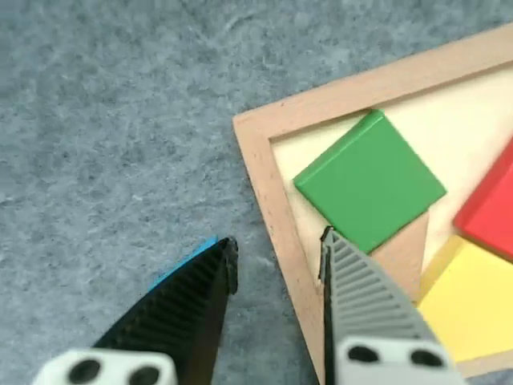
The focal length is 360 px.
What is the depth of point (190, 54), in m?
0.115
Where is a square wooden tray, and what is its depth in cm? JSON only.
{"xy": [463, 76], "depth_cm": 10.6}
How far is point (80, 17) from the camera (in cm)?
11.3
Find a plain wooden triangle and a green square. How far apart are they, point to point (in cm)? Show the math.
Plain wooden triangle: pixel (399, 256), depth ≈ 12.2 cm
Green square: pixel (369, 184), depth ≈ 11.5 cm
Difference in the image plane ≈ 2.7 cm
Depth difference = 12.2 - 11.5 = 0.7 cm
Total distance = √(difference in the image plane² + depth difference²) = √(2.7² + 0.7²) = 2.8 cm
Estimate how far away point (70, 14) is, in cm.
11.3
